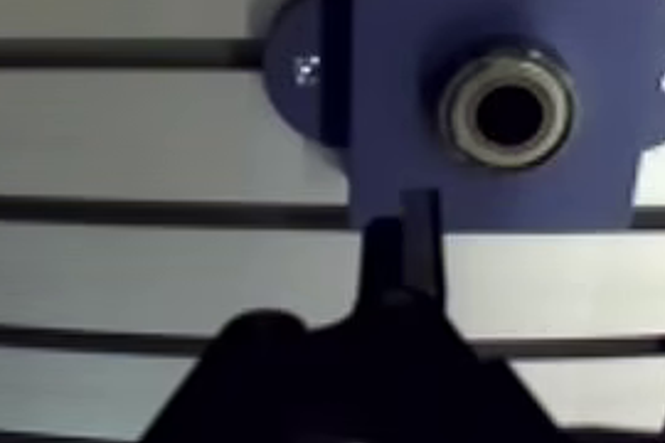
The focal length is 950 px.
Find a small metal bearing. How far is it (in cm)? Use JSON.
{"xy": [511, 97], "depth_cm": 22.4}
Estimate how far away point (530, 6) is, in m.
0.22
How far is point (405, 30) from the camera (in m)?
0.22
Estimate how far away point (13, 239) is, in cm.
27.1
